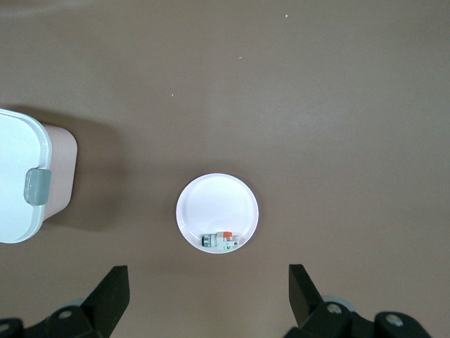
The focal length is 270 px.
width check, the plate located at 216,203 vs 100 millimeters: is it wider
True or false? true
